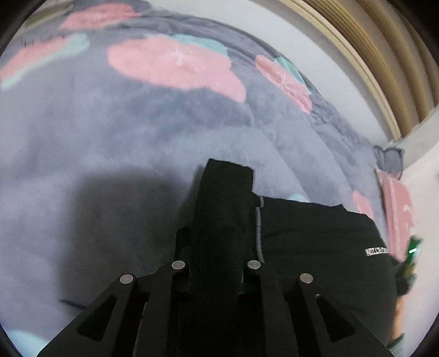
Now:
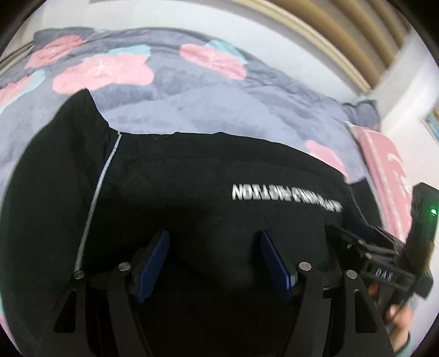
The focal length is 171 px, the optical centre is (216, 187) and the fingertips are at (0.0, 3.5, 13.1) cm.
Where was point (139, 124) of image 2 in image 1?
[251, 162]
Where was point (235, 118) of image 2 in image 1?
[322, 172]
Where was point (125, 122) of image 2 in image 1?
[239, 157]
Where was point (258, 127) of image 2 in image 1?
[334, 183]
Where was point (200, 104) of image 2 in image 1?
[295, 147]
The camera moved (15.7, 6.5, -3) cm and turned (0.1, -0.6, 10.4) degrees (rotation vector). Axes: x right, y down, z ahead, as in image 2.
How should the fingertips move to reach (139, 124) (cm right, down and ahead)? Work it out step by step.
Match in image 1: (251, 162)
Lens distortion: too large to triangulate
Estimated depth ≈ 22.8 cm
Right of the camera ≈ -11.7 cm
Down from the camera ≈ -9.5 cm
Offset = (right, down, depth) - fingertips = (-11.7, -9.5, 22.8) - (0.0, 3.5, 13.1) = (-11.7, -13.0, 9.7) cm
Is that point where the fingertips would close? no
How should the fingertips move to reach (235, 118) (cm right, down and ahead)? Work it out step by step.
Match in image 1: (322, 172)
Lens distortion: too large to triangulate
Estimated depth ≈ 31.0 cm
Right of the camera ≈ 3.8 cm
Down from the camera ≈ -13.2 cm
Offset = (right, down, depth) - fingertips = (3.8, -13.2, 31.0) - (0.0, 3.5, 13.1) = (3.8, -16.7, 17.9) cm
Is that point where the fingertips would close? no
